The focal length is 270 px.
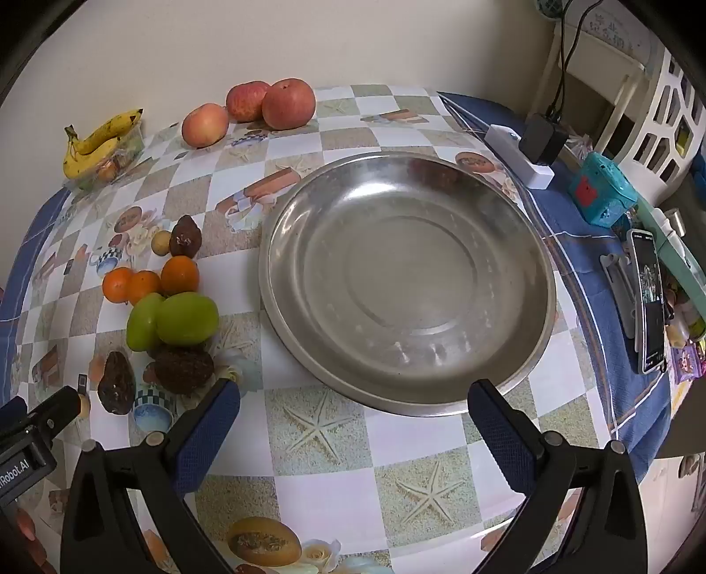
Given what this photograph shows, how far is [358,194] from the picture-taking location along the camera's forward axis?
0.793ft

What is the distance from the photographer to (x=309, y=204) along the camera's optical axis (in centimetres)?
21.9

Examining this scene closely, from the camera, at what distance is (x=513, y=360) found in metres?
0.159

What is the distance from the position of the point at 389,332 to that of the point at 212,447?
0.141 m

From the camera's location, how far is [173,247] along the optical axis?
0.199 m

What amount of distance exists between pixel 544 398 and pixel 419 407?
0.396 ft

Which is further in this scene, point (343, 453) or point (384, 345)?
point (384, 345)

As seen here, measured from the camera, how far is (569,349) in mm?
182

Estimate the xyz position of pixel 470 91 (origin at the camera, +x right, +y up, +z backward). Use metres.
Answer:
(0.244, 0.438, -0.391)

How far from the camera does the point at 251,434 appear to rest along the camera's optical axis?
0.523 ft

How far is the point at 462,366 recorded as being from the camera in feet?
0.590

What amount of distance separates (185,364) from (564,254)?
354 mm

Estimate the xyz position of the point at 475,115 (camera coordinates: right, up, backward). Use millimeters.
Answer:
(216, 327, -351)

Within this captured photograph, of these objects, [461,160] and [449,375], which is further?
[461,160]

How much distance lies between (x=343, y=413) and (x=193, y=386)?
0.106 metres

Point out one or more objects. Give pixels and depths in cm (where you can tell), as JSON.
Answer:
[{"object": "phone", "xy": [649, 300]}, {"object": "teal box", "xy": [602, 191]}, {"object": "black plug", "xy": [536, 152], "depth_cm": 24.0}, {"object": "empty steel bowl", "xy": [406, 283], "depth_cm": 20.9}]

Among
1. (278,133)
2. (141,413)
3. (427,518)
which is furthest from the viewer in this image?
(278,133)

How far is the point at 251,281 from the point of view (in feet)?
0.688
